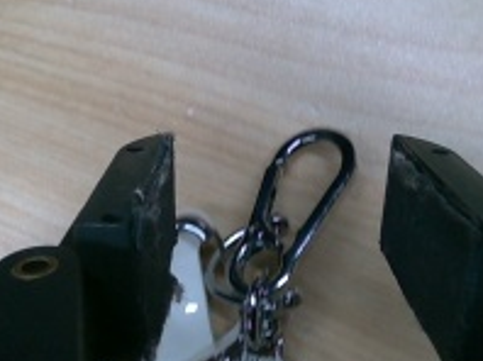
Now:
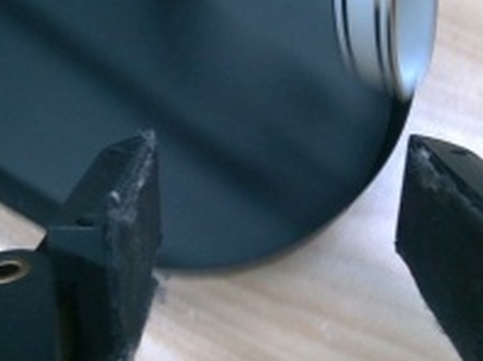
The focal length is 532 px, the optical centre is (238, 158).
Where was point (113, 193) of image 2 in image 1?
on the gripper
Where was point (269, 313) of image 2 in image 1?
out of view
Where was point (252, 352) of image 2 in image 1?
out of view
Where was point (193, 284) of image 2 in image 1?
out of view
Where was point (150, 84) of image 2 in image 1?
out of view
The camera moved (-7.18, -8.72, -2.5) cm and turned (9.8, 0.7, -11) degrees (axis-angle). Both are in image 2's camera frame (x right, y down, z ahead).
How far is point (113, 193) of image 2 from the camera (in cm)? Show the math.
In image 1: it moves with the camera, so can't triangulate
Depth by eye ≈ 8.2 cm
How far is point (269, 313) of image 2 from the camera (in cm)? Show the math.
In image 1: out of view, so can't triangulate
Depth by eye ≈ 18.1 cm
